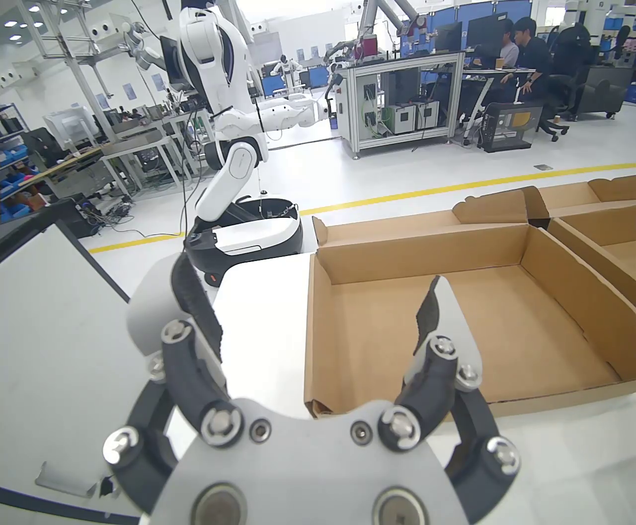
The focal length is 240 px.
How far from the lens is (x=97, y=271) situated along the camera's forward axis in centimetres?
45.3

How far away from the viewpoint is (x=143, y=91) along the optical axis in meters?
4.078

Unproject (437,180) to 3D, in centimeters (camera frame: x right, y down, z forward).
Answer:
(117.6, -77.8, 214.7)

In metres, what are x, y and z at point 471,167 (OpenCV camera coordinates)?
(1.564, -0.943, 2.227)

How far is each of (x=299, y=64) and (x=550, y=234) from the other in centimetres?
579.6

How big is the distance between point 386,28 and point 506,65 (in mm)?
1615

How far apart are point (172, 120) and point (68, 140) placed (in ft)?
4.327

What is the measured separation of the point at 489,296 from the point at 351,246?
20.1cm

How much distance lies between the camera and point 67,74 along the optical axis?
345.8 centimetres

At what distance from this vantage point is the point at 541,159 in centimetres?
214.0

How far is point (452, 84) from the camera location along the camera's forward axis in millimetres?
2483

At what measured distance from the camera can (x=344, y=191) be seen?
89.67 inches

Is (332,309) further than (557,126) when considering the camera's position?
No

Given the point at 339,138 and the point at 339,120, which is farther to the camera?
the point at 339,138

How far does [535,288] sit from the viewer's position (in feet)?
1.015

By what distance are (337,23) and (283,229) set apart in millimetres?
4930

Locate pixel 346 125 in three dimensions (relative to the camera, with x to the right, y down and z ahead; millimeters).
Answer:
(440, -1673, 2790)

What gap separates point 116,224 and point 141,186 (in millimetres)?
1100

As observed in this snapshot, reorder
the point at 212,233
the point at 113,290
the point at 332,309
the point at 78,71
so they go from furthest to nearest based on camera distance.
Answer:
the point at 78,71 → the point at 212,233 → the point at 113,290 → the point at 332,309

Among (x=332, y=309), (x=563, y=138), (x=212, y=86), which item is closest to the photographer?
(x=332, y=309)

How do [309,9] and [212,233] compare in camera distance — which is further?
[309,9]

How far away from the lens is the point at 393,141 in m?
2.768

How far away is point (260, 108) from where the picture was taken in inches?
39.17
